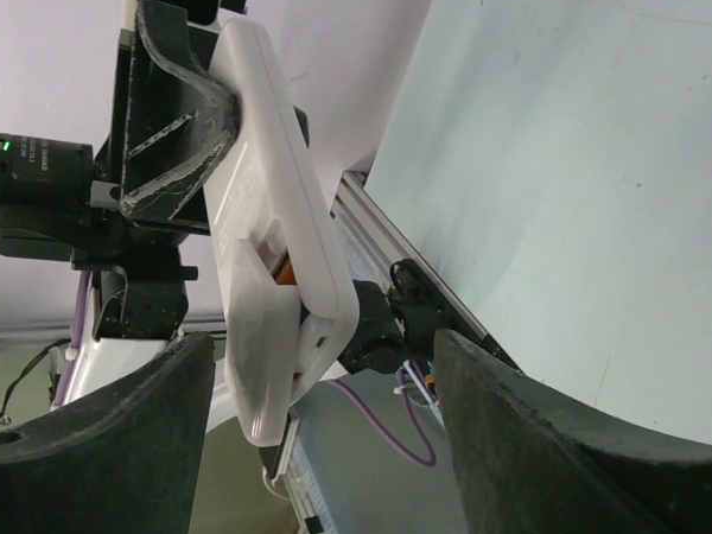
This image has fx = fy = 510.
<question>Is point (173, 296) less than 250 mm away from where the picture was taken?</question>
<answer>No</answer>
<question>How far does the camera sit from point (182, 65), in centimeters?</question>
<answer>It's roughly 18.9 cm from the lens.</answer>
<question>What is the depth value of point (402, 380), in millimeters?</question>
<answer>It's 647 mm away.</answer>
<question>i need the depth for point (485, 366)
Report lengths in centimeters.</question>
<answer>Maybe 10.9 cm.</answer>
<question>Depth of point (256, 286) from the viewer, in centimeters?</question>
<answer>It's 12.6 cm away.</answer>
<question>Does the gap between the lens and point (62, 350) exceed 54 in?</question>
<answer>No</answer>
